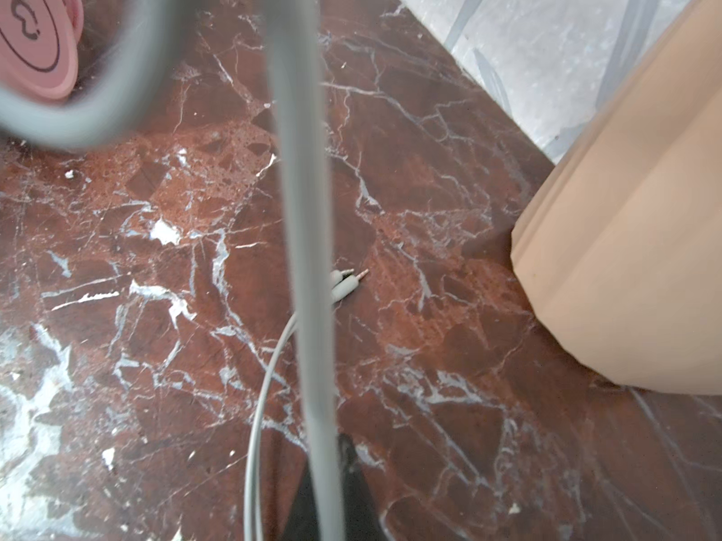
the surface at (348, 353) to the surface at (456, 82) straight line	34 cm
depth to the surface at (363, 396)	18 cm
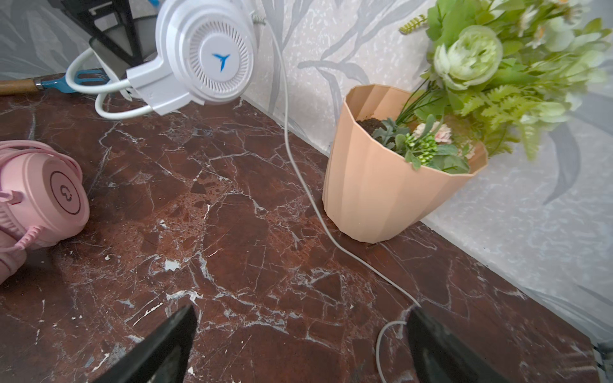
the surface at (64, 229) to the surface at (274, 345) straight line	27 cm
depth to the surface at (213, 359)	24 cm
